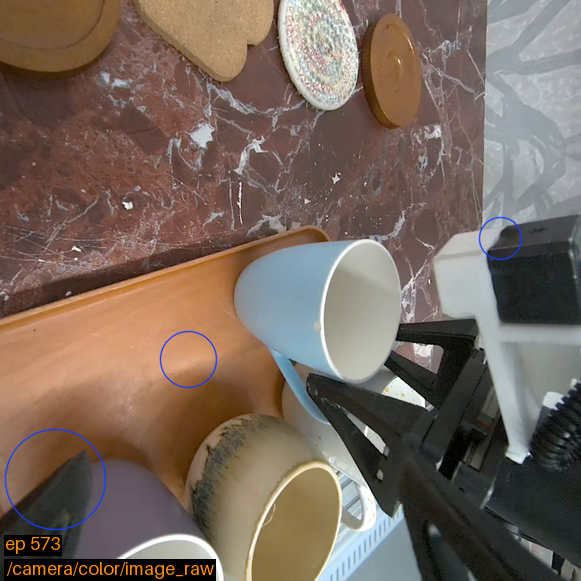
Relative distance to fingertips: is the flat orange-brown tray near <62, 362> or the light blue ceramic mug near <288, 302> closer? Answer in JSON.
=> {"estimate": "light blue ceramic mug"}
